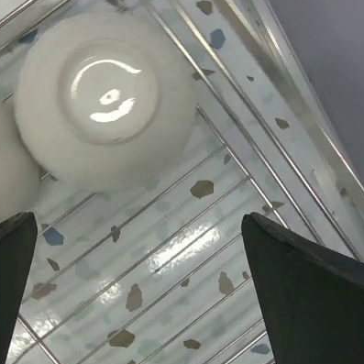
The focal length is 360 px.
[request] how far till the fingertips are even with the bowls seen at (104, 100)
(in cm)
[reply] 6.7 cm
[request] Must the end effector translate rightward to align with the bowls seen at (104, 100)? (Y/N)
[reply] N
